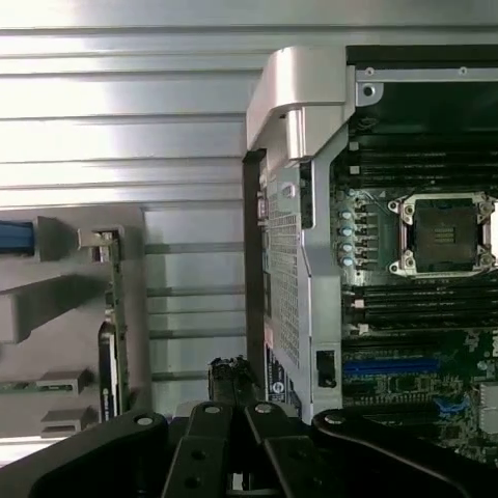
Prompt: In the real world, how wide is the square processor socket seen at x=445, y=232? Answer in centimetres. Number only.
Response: 8.1

